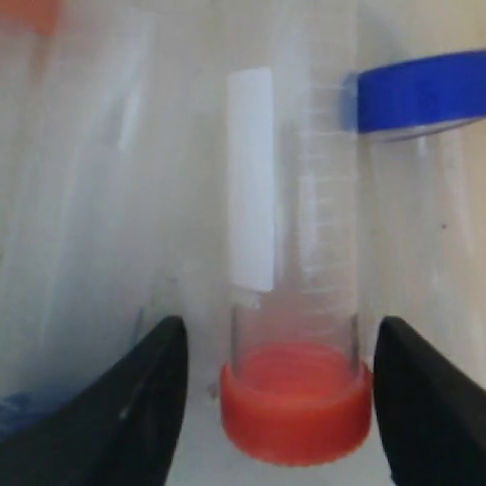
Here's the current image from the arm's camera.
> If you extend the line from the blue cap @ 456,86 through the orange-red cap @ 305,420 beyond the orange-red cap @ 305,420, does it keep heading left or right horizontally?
left
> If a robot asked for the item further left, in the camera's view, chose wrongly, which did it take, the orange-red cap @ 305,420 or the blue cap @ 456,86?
the blue cap
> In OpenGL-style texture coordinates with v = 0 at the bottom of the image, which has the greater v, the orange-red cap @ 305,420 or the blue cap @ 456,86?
the blue cap
